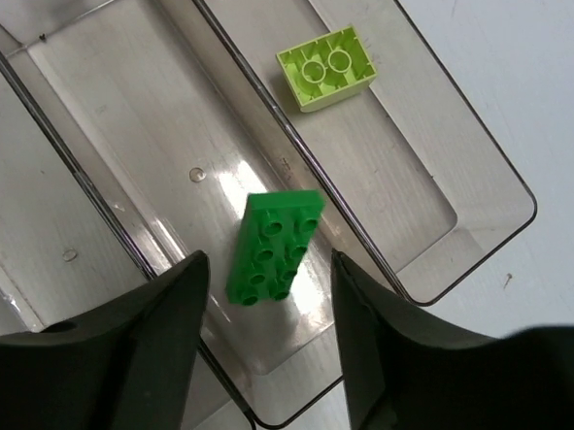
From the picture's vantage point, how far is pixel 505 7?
0.833 feet

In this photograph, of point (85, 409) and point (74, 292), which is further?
point (74, 292)

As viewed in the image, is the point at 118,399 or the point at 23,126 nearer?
the point at 118,399

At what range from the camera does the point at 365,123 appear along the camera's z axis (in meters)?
0.229

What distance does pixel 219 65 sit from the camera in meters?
0.219

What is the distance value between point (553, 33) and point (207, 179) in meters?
0.252

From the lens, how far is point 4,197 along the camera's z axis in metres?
0.195

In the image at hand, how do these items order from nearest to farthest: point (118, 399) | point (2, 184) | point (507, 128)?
point (118, 399)
point (2, 184)
point (507, 128)

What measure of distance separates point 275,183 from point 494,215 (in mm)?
119

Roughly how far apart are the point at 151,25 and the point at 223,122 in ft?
0.228

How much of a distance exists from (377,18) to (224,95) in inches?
3.58

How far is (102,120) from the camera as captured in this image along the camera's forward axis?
20.7cm

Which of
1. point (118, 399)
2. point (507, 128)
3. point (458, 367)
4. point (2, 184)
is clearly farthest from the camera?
point (507, 128)

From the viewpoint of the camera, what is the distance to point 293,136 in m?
0.160

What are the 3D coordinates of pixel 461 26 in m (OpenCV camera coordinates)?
(0.114, -0.123, 0.248)

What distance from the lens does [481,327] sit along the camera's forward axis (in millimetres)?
230

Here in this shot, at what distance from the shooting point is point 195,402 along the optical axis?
20.1 cm

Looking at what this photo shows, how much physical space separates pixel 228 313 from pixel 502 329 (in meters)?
0.167

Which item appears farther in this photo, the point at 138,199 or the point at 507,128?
the point at 507,128

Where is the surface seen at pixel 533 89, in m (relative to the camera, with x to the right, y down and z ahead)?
(0.164, -0.083, 0.251)

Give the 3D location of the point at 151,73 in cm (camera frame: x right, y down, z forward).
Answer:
(-7.6, -8.0, 21.4)

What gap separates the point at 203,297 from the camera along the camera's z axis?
146mm

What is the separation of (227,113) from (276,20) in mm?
65
